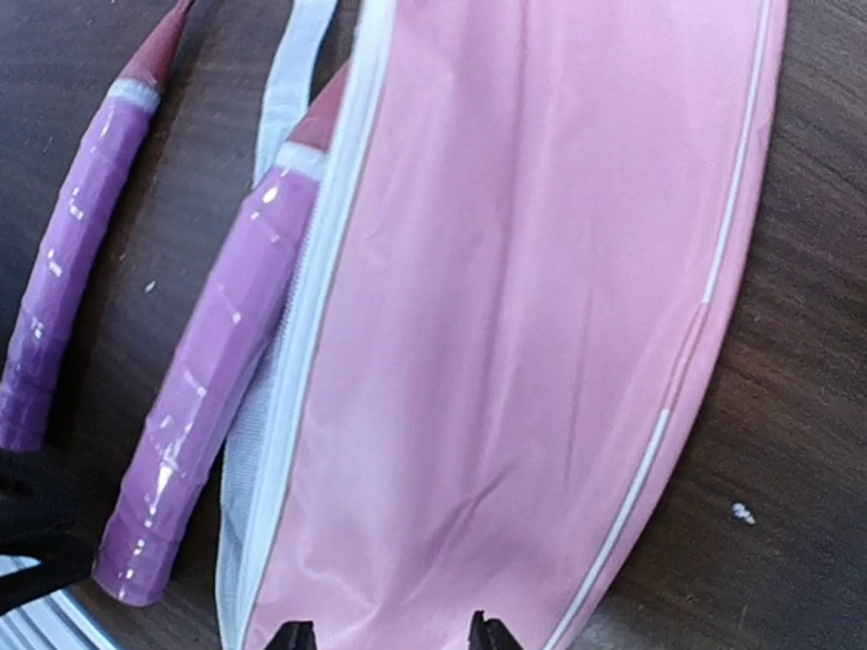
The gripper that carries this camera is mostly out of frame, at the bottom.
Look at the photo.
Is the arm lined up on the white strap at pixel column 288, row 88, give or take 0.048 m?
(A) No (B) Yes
A
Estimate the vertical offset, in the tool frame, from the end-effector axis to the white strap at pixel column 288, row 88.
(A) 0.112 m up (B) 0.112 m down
A
